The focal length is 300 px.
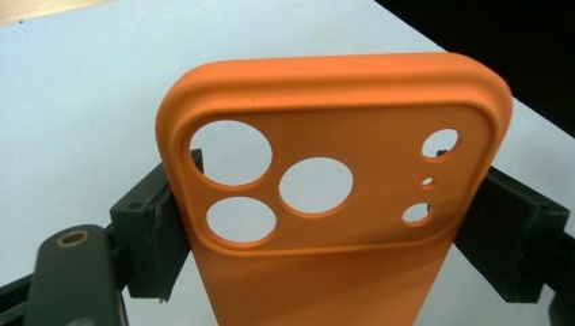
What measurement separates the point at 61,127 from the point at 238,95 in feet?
0.741

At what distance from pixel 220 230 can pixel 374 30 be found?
0.328 metres

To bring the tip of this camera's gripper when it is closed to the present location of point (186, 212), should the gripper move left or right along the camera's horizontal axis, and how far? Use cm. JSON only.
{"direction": "left", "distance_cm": 3.7}

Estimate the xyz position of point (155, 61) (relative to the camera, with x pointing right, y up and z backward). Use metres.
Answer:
(-0.124, 0.095, -0.274)

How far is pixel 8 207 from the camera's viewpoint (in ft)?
0.602

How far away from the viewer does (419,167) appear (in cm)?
7.1

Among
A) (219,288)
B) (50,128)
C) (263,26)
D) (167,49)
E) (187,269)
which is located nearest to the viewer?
(219,288)

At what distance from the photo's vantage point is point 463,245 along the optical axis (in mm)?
86

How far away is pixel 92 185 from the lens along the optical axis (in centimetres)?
20.2

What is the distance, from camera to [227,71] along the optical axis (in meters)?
0.061

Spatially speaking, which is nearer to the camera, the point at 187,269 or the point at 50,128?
the point at 187,269

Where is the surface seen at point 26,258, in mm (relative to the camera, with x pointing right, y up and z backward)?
(-153, -56, -171)

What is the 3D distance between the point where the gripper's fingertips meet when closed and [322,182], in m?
0.136

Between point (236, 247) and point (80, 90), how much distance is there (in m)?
0.235

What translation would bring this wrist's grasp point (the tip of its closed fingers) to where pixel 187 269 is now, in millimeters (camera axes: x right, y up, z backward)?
(-73, -66, -76)

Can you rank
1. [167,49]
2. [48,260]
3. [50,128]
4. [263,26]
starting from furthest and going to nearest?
[263,26]
[167,49]
[50,128]
[48,260]

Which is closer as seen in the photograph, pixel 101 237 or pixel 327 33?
pixel 101 237

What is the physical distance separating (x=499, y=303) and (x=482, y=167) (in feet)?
0.714

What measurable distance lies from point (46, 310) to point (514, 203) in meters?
0.097

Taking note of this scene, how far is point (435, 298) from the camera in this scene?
8.47 inches

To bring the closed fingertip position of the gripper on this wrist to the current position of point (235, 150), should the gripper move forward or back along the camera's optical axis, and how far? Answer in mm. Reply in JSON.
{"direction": "forward", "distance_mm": 131}

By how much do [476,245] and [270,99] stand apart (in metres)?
0.070

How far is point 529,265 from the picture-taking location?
70 mm

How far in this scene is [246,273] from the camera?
3.54 inches

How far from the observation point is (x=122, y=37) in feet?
0.922

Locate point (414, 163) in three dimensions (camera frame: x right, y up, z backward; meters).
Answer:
(0.030, 0.000, -0.070)

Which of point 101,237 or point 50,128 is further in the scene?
point 50,128
